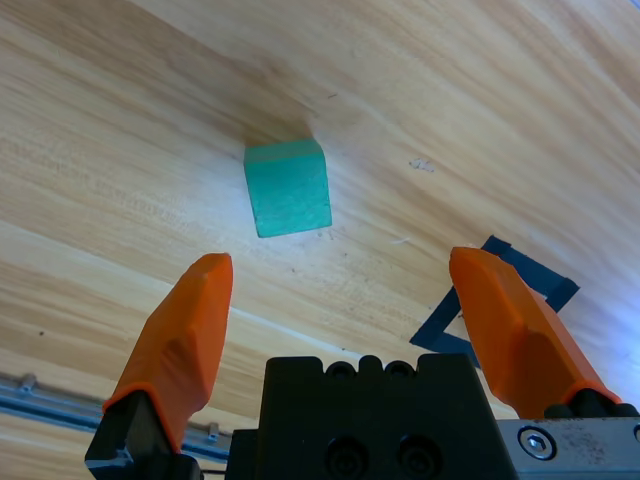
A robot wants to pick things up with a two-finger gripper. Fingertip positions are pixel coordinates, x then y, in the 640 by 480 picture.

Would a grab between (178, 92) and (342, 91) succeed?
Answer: No

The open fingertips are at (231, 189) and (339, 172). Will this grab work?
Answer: Yes

